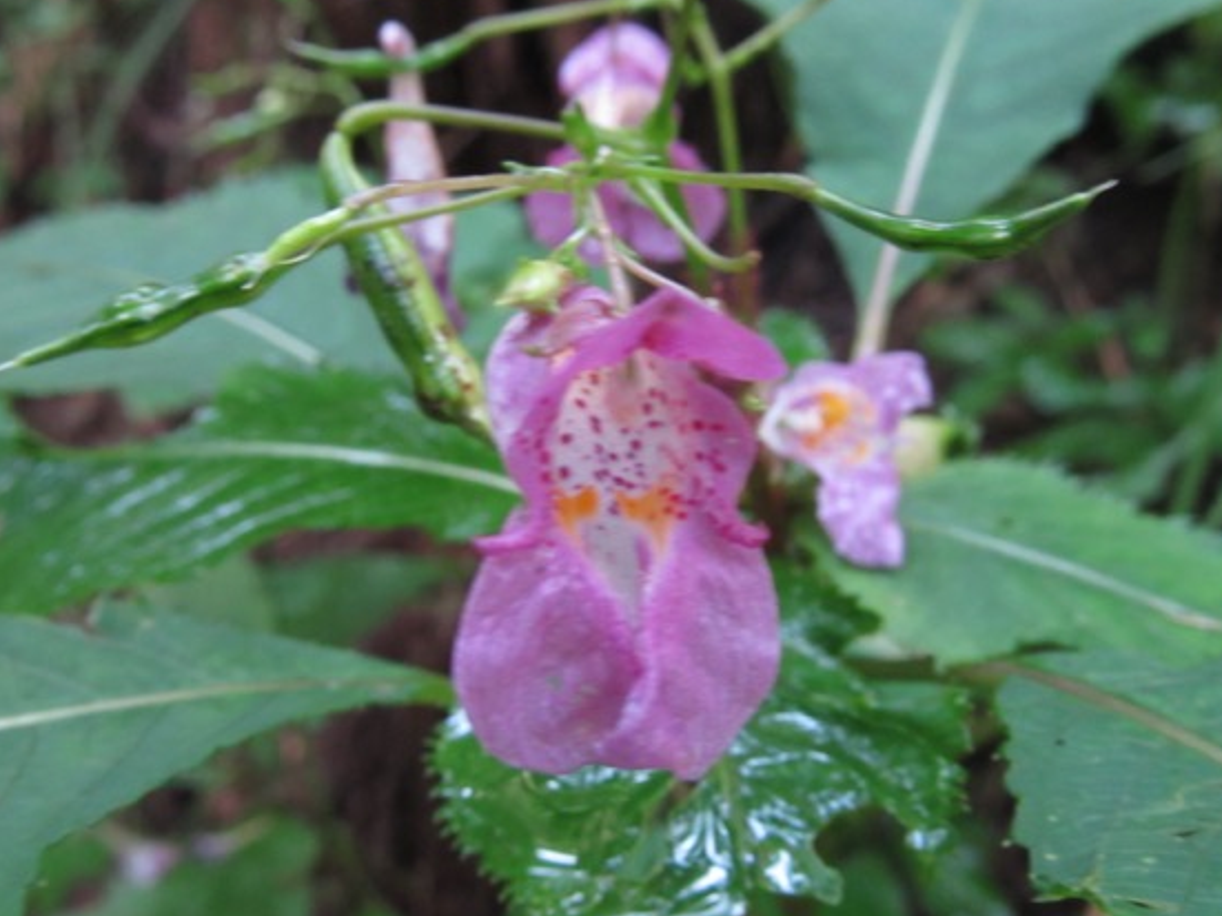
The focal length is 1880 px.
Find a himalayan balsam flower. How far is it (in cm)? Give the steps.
Location: (622, 542)
Edges: (608, 764), (648, 298)
Size in the image = √((648 − 608)² + (764 − 298)²) = 468 px
Real size ≈ 2.8 cm
Distance from the camera = focal length × real size / size in the image = 1880 × 2.8 / 468 = 11.2 cm
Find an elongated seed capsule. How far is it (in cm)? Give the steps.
Location: (409, 307)
Edges: (322, 145), (489, 440)
Size in the image = √((489 − 322)² + (440 − 145)²) = 339 px
Real size ≈ 2.0 cm
Distance from the camera = focal length × real size / size in the image = 1880 × 2.0 / 339 = 11.1 cm
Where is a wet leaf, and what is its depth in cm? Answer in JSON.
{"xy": [149, 495], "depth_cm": 15.7}
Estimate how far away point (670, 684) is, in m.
0.109
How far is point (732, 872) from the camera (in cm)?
12.0
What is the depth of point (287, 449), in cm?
15.6
